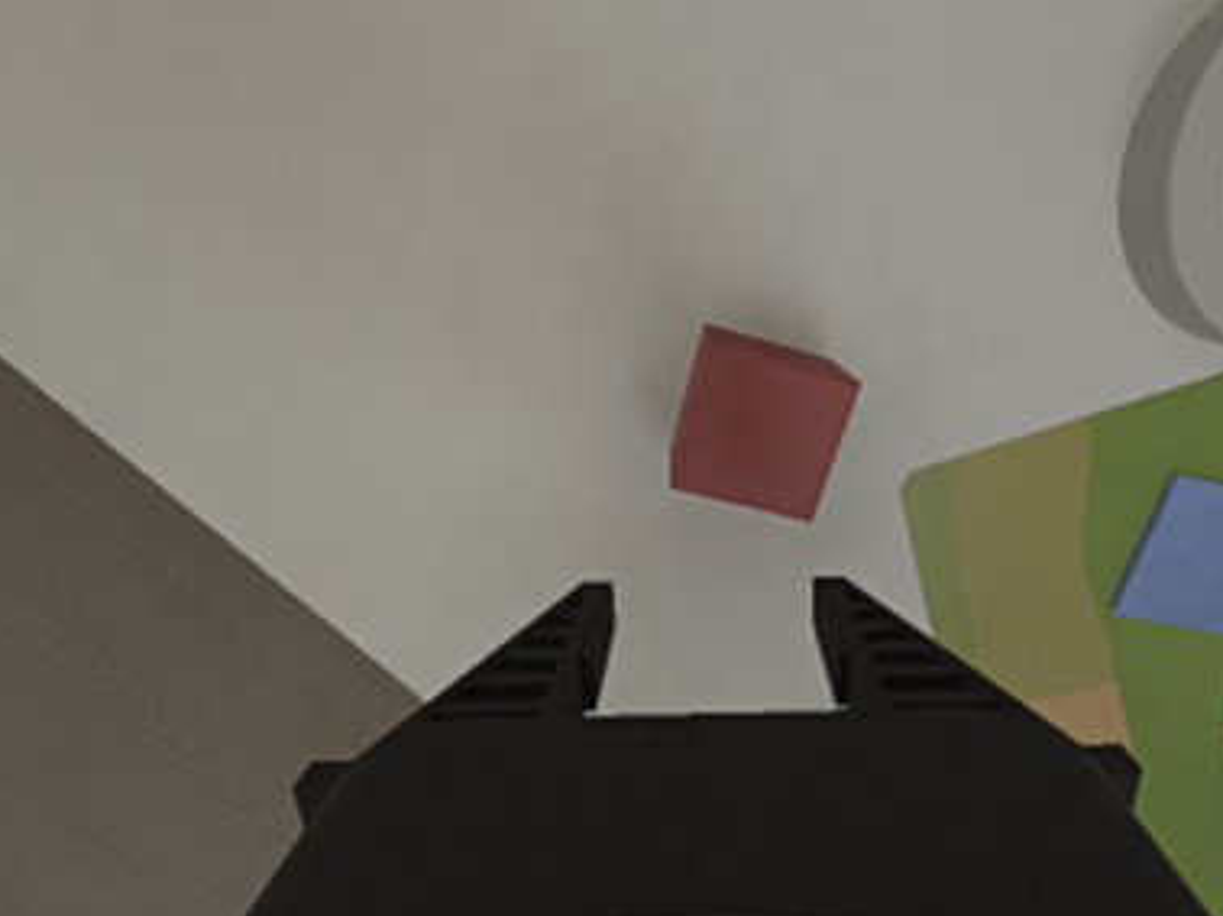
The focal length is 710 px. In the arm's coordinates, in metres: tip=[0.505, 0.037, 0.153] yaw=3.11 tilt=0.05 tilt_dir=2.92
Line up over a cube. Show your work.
Cube: at (761, 425)
Where the gripper would land: (698, 480)
Gap right in the image: about 0.016 m
Gap up in the image: about 0.029 m
Image right, in the arm's axes = (cos(yaw), sin(yaw)) = (cos(3.11), sin(3.11)) = (-1.000, 0.032)
Image up, in the arm's axes = (-sin(yaw), cos(yaw)) = (-0.032, -1.000)
Move = gap right * image right + gap up * image up = 0.016 * (-1.000, 0.032) + 0.029 * (-0.032, -1.000) = (-0.017, -0.028) m
Target = tip + move = (0.505, 0.037) + (-0.017, -0.028) = (0.488, 0.009) m
Length of the move = sqrt((-0.017)^2 + (-0.028)^2) = 0.033 m
Lined up already (within 0.02 m)? 0.033 >= 0.02, so no
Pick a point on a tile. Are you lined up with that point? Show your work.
Tile: at (1208, 555)
Where the gripper would land: (698, 480)
Gap right in the image: about 0.181 m
Gap up in the image: about -0.034 m
Image right, in the arm's axes = (cos(yaw), sin(yaw)) = (cos(3.11), sin(3.11)) = (-1.000, 0.032)
Image up, in the arm's axes = (-sin(yaw), cos(yaw)) = (-0.032, -1.000)
Move = gap right * image right + gap up * image up = 0.181 * (-1.000, 0.032) + (-0.034) * (-0.032, -1.000) = (-0.180, 0.040) m
Target = tip + move = (0.505, 0.037) + (-0.180, 0.040) = (0.325, 0.077) m
Length of the move = sqrt((-0.180)^2 + 0.040^2) = 0.184 m
Lined up (within 0.02 m)? 0.184 >= 0.02, so no
